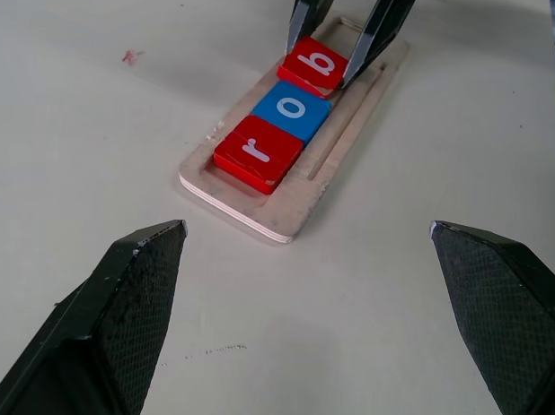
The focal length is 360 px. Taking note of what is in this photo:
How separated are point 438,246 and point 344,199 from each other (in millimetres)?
71

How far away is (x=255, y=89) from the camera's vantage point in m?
0.181

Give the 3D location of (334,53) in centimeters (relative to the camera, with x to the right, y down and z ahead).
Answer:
(3.2, -8.7, 19.8)

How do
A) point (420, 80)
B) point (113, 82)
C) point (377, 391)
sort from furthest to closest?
point (420, 80) → point (113, 82) → point (377, 391)

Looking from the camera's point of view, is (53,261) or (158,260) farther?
(53,261)

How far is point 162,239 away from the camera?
82 millimetres

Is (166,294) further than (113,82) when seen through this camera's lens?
No

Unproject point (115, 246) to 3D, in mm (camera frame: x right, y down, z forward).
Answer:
(-34, 8, 73)

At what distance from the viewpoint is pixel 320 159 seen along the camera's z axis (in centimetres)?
16.9

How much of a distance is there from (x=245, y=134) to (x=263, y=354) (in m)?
0.094

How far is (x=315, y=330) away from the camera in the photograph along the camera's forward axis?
0.443 feet

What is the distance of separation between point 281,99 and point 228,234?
0.075m

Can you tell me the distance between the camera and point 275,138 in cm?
16.4

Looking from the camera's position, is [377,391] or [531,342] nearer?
[531,342]

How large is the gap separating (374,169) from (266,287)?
0.081 m

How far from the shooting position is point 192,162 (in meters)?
0.155

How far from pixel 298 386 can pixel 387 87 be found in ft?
0.541

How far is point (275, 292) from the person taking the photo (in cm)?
13.8

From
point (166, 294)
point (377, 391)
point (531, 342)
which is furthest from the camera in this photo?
point (377, 391)

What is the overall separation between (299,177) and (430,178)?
0.224ft

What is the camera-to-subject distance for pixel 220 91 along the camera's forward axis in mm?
182

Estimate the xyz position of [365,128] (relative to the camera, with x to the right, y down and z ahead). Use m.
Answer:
(0.047, -0.042, 0.187)

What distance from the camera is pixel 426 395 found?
0.417 ft
